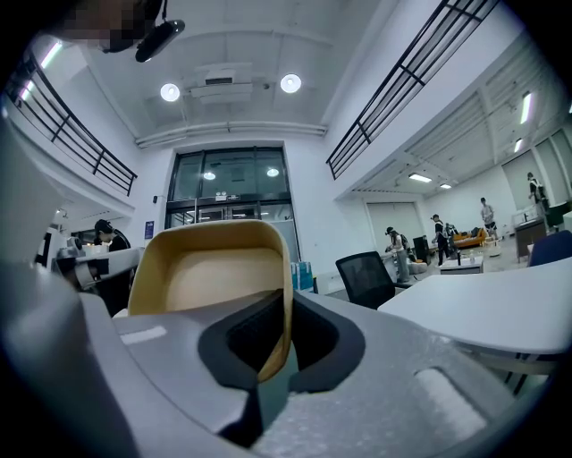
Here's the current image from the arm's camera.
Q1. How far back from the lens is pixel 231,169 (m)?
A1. 3.62 meters.

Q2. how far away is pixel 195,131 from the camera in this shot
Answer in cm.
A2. 295 centimeters.

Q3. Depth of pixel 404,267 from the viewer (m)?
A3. 2.96 meters.

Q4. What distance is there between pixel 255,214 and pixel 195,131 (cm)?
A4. 300 centimeters.

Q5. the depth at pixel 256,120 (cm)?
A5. 362 centimeters.

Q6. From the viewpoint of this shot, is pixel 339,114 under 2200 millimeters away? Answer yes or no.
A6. No.

